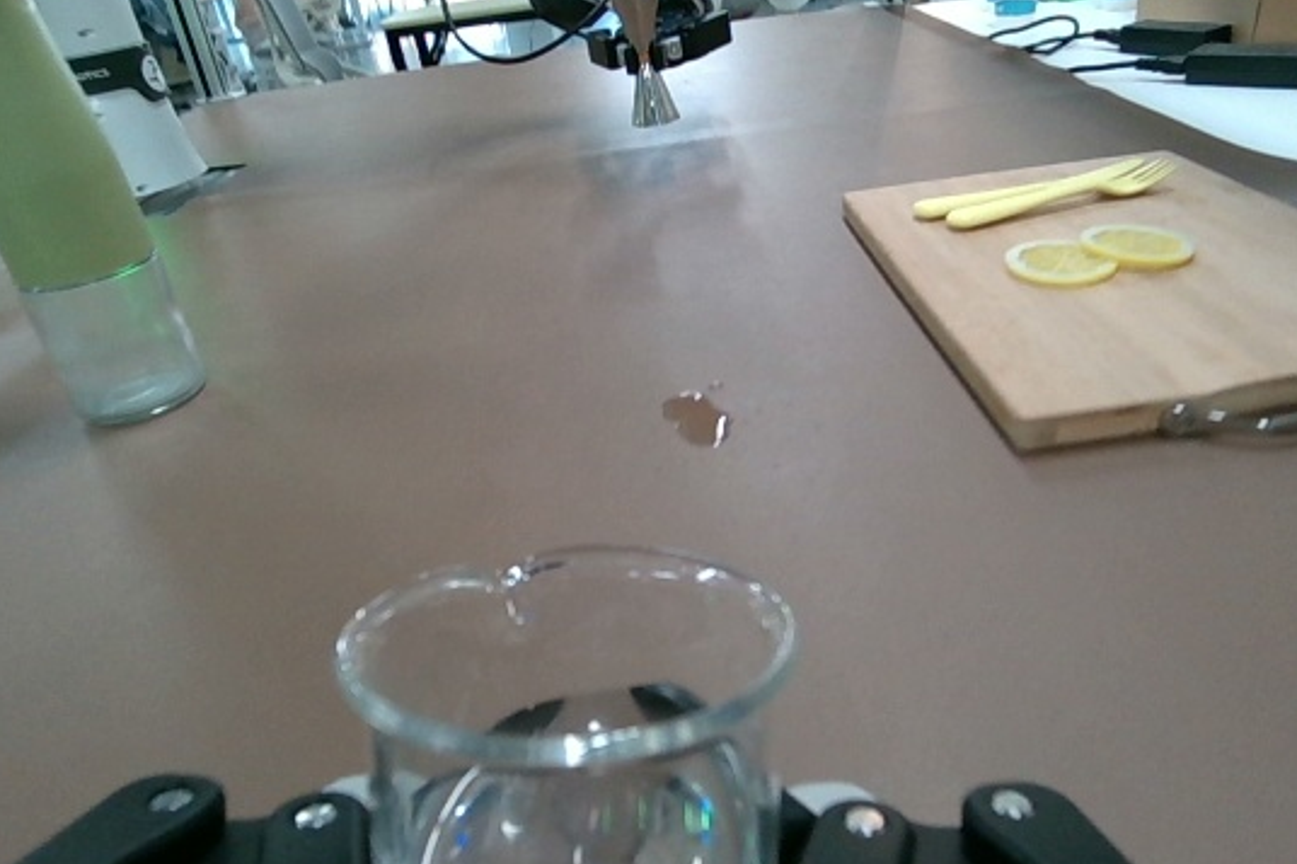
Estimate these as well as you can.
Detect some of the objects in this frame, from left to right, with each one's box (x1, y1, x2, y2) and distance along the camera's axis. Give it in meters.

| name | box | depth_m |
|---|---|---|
| yellow fork | [946, 160, 1176, 230] | 0.610 |
| lemon slice | [1004, 240, 1118, 288] | 0.506 |
| lemon slice | [1082, 225, 1195, 271] | 0.508 |
| black power adapter | [1099, 19, 1232, 56] | 1.028 |

